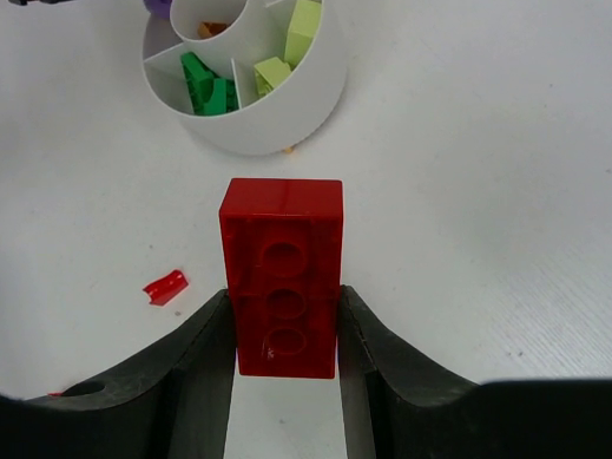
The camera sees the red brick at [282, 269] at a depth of 12.8cm.
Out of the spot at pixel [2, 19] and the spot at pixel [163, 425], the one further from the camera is the spot at pixel [2, 19].
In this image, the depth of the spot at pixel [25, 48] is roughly 56.0cm.
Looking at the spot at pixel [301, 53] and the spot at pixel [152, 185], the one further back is the spot at pixel [152, 185].
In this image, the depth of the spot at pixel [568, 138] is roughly 33.4cm.
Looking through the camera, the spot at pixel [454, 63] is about 37.6cm away.
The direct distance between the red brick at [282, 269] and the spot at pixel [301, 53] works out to 24.2cm.
